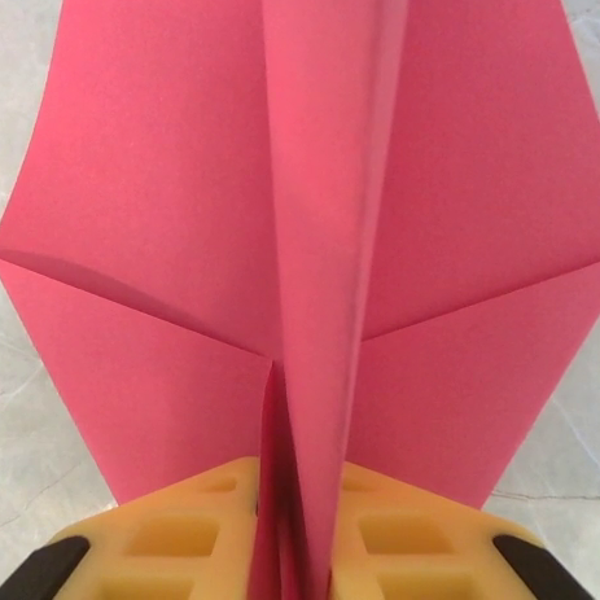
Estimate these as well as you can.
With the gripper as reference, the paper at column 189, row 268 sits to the left.
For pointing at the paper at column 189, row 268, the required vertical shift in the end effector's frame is up.
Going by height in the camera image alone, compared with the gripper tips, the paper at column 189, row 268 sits higher.
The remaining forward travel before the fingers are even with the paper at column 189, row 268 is 0.5 in.
